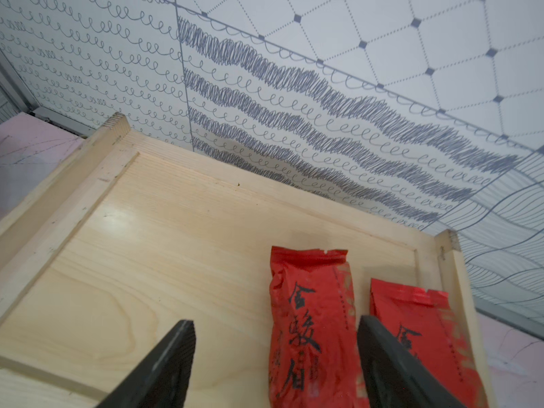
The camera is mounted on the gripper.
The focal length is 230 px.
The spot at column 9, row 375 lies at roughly 5 inches from the camera.
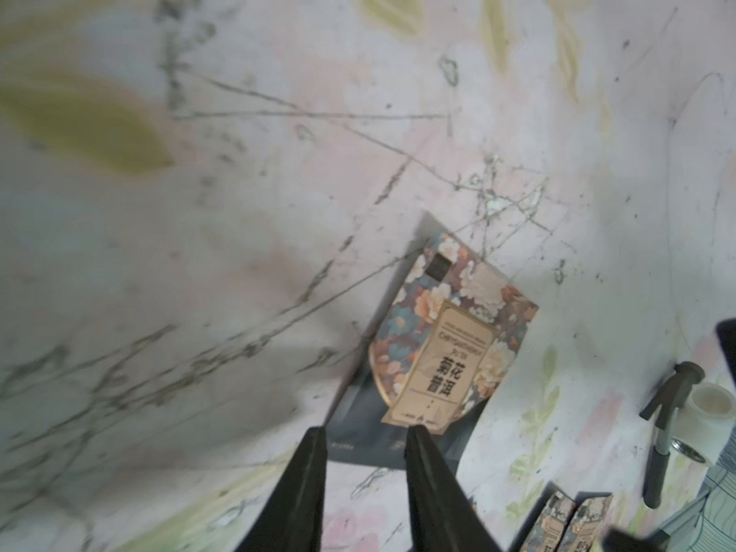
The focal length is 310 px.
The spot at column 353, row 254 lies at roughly 4 inches from the camera.
